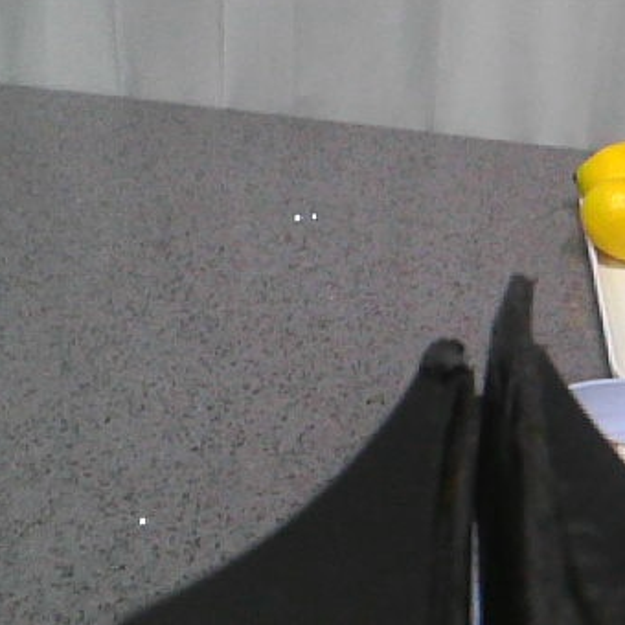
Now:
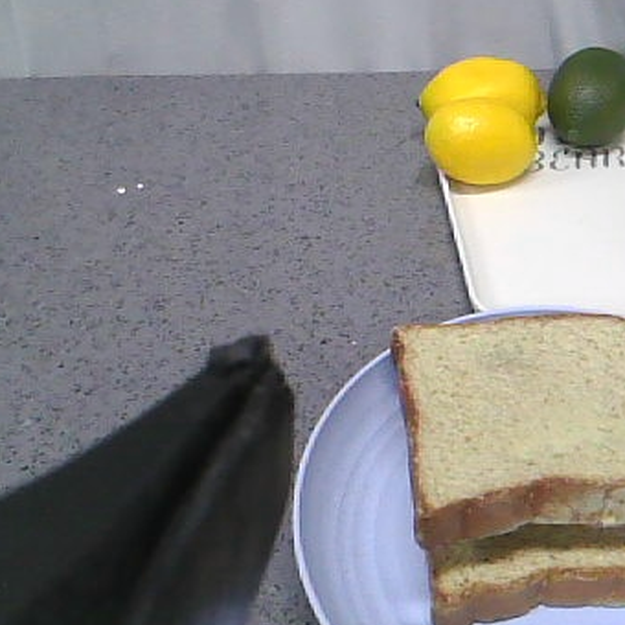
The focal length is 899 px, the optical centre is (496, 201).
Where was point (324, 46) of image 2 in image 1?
[490, 114]
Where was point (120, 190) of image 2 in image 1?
[297, 217]
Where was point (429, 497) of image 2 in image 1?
hidden
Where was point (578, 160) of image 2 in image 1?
out of view
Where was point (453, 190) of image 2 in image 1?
[601, 262]
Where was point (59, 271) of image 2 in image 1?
[238, 280]
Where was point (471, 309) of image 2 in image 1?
[610, 375]
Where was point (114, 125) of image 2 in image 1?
[296, 160]
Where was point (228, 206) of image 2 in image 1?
[390, 246]
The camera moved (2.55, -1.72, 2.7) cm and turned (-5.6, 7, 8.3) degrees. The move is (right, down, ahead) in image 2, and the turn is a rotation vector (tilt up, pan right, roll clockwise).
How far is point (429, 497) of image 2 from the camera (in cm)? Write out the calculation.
Match in image 1: hidden, so can't triangulate
Depth ≈ 31.2 cm
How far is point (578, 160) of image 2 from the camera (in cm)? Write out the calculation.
Match in image 1: out of view, so can't triangulate
Depth ≈ 65.2 cm
